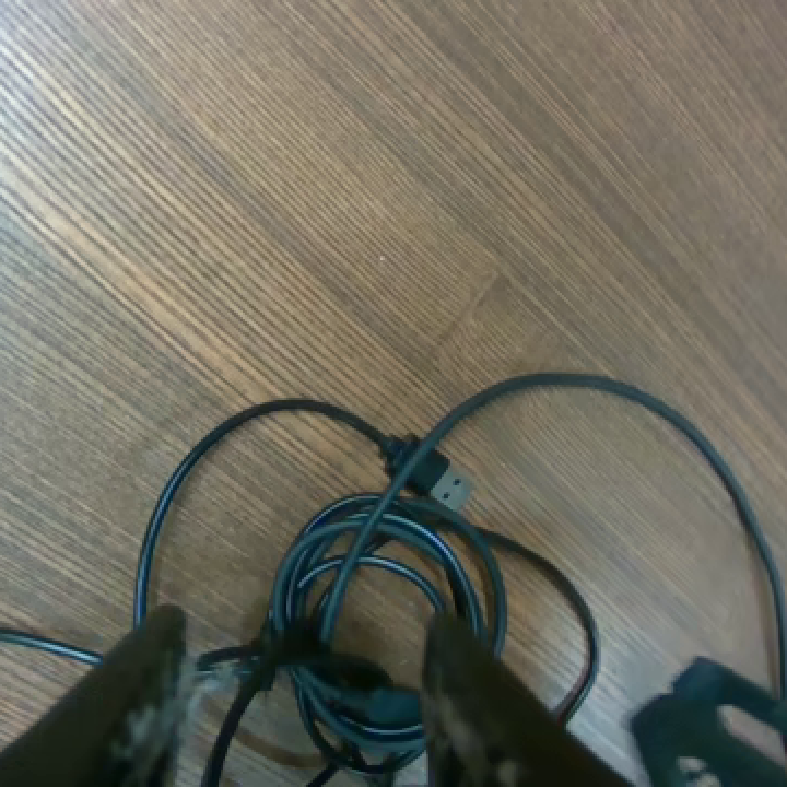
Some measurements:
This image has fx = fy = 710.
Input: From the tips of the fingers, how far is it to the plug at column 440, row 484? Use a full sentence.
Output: Right now, the plug at column 440, row 484 is 16.0 cm from the gripper tips.
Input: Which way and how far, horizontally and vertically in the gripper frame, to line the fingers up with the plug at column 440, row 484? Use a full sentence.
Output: It's 4.5 cm right and 6.5 cm down in the gripper's frame.
